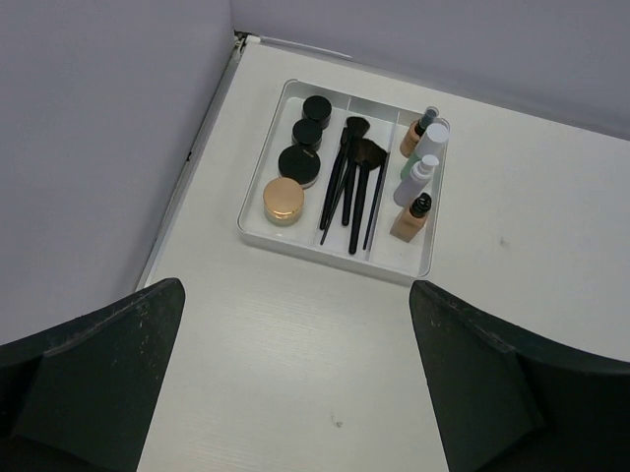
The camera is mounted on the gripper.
**Would a block dropped immediately to the image-right of the gold-topped jar seen at column 283, row 196 crowd the space between the gold-topped jar seen at column 283, row 196 and the tan bottle seen at column 409, row 221?**
yes

**Someone named the side of the tan bottle seen at column 409, row 221 that the gold-topped jar seen at column 283, row 196 is on and got it right. Which side did they name, right or left?**
left

